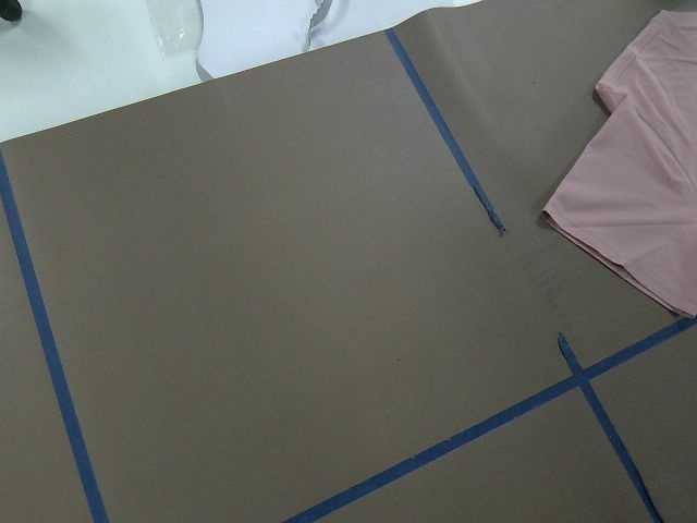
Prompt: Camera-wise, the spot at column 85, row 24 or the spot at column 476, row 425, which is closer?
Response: the spot at column 476, row 425

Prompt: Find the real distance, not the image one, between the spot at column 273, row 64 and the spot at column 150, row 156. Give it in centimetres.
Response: approximately 15.5 centimeters

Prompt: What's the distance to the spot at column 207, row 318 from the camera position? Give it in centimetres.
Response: approximately 42.9 centimeters

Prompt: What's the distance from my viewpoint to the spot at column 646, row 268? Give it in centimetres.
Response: approximately 48.7 centimeters

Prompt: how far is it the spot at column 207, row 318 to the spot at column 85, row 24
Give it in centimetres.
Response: approximately 44.2 centimeters

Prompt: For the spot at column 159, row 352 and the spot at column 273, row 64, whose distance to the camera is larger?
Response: the spot at column 273, row 64

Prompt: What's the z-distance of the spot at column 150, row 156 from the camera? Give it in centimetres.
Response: approximately 46.9 centimeters

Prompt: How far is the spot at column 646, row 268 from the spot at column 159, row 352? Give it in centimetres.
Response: approximately 45.3 centimeters

